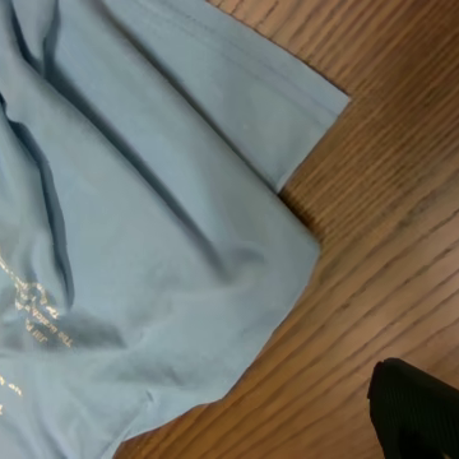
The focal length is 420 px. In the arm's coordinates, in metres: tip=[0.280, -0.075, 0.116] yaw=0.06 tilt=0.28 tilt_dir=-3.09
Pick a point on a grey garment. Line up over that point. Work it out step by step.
Grey garment: at (40, 151)
Going straight down, the gripper lands at: (248, 198)
Offset right in the image: about -0.115 m
Offset up in the image: about 0.015 m
Image right, in the arm's axes = (cos(yaw), sin(yaw)) = (cos(0.06), sin(0.06)) = (0.998, 0.060)
Image up, in the arm's axes = (-sin(yaw), cos(yaw)) = (-0.060, 0.998)
Move = offset right * image right + offset up * image up = -0.115 * (0.998, 0.060) + 0.015 * (-0.060, 0.998) = (-0.116, 0.008) m
New position = tip + move = (0.280, -0.075) + (-0.116, 0.008) = (0.164, -0.067) m
Distance to move = sqrt((-0.116)^2 + 0.008^2) = 0.116 m
Already lined up (within 0.02 m)? 0.116 >= 0.02, so no
